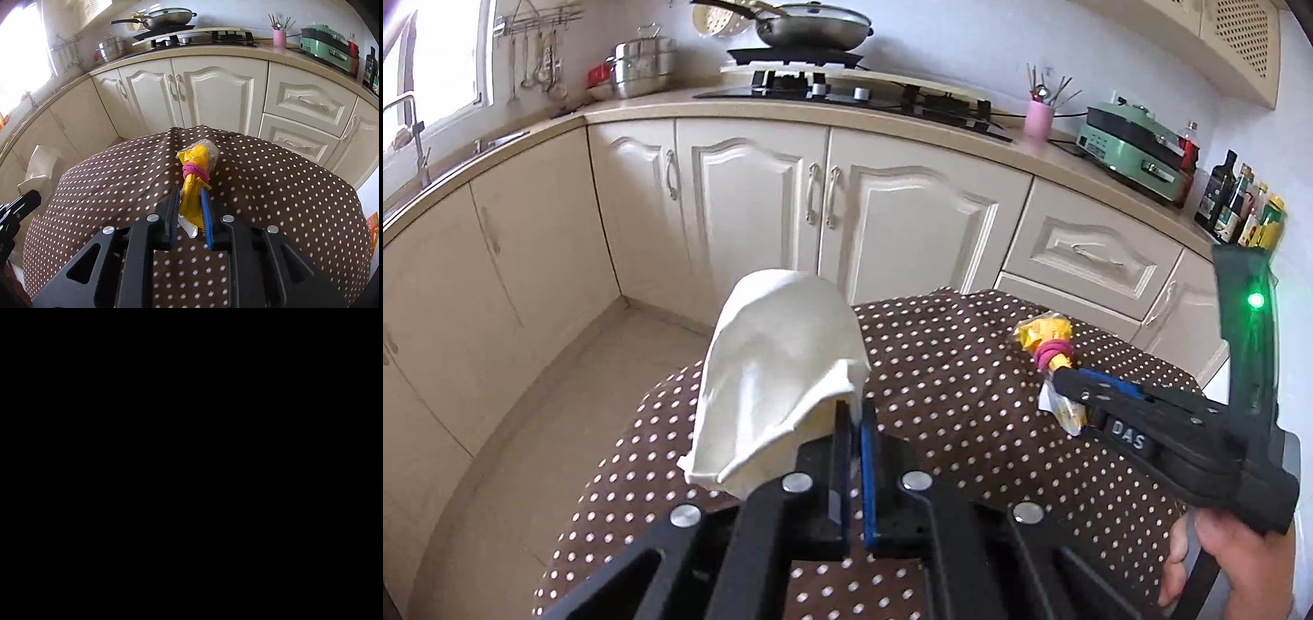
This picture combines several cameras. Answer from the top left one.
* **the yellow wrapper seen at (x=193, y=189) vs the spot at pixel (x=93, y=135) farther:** spot at pixel (x=93, y=135)
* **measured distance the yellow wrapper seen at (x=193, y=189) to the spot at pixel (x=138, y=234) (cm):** 6.4
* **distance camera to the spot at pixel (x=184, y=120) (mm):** 792
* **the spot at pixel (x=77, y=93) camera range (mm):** 810
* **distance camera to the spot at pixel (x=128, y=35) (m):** 0.974
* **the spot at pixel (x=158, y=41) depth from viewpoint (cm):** 72.6
